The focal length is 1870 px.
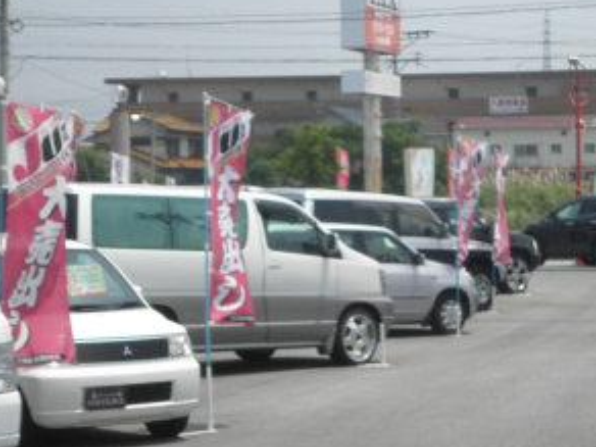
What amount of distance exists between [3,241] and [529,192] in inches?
2282

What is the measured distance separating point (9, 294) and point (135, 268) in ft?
21.2

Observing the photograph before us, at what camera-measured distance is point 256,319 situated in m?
22.6

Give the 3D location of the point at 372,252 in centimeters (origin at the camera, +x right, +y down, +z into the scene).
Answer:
(112, 43, 2815)

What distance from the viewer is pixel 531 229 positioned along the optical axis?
5000 centimetres

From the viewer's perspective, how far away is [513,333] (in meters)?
28.9

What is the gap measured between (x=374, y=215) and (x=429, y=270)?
3624 millimetres

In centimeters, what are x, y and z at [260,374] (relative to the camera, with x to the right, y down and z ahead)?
(-46, 183, 2269)

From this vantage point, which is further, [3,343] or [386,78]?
[386,78]

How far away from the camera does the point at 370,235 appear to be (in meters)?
28.3

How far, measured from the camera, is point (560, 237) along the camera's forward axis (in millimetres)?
49632

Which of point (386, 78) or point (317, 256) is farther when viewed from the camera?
point (386, 78)

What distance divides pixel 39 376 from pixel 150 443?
4.37 ft

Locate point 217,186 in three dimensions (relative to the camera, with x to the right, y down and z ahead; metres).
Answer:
(-0.79, -0.36, 18.50)

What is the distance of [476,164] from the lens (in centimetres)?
3187

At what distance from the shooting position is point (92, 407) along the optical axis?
15.6 m

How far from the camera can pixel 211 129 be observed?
722 inches

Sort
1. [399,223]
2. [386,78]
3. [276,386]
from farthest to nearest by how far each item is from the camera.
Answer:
[386,78], [399,223], [276,386]

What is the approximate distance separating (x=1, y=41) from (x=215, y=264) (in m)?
37.2

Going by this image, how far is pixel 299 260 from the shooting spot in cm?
2313

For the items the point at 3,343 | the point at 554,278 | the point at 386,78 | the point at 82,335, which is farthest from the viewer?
the point at 386,78

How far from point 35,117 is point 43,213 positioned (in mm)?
803

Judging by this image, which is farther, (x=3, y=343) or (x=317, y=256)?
(x=317, y=256)
